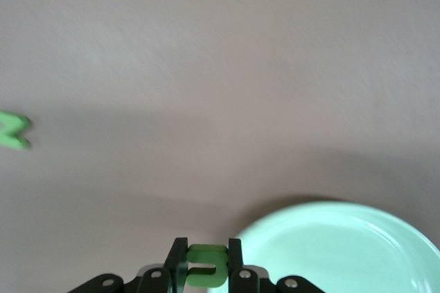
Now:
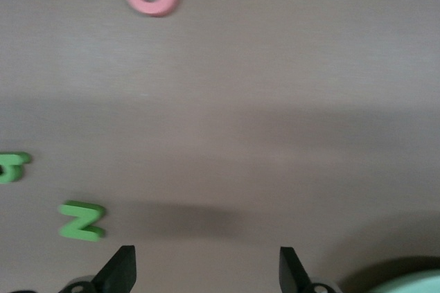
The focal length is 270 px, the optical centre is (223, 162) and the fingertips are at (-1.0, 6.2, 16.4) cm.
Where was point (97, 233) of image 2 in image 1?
[21, 142]
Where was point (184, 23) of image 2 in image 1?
out of view
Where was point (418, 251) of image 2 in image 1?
[307, 188]
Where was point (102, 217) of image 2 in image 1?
[27, 128]
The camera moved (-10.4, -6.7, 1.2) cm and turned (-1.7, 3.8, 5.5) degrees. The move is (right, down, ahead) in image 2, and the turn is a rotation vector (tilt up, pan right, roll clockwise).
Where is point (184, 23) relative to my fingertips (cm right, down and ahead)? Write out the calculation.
In image 1: out of view, so can't triangulate
Depth by eye ~ 18.4 cm
Right of the camera = (x - centre x) * depth / focal length = (184 - 223) * 18.4 / 270 = -2.7 cm
Down from the camera = (y - centre y) * depth / focal length = (23 - 162) * 18.4 / 270 = -9.5 cm
From the fingertips = (right, down, depth) - fingertips = (-2.7, -9.5, 18.4) - (-1.0, 6.2, 16.4) = (-1.7, -15.7, 2.0) cm
Between the fingers? no
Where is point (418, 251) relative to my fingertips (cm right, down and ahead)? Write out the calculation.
In image 1: (307, 188)
Lens distortion: small
Corrected for the turn = (307, 188) rotated by (1.7, -3.8, -5.5) degrees = (289, 172)
Shift in x = 289 - 418 = -129 px
Pixels from centre = 289 - 223 = 66 px
Depth = (focal length * move right - pixels from centre * move ahead) / shift = (270 * (-10.4) - 66 * 1.2) / (-129) = (-2808 - 79.2) / (-129) = -2887.2 / (-129) = 22.4 cm
Right of the camera ~ 16.4 cm
Down from the camera ~ 7.5 cm
From the fingertips = (right, down, depth) - fingertips = (16.4, 7.5, 22.4) - (-1.0, 6.2, 16.4) = (17.4, 1.3, 6.0) cm
Between the fingers? no
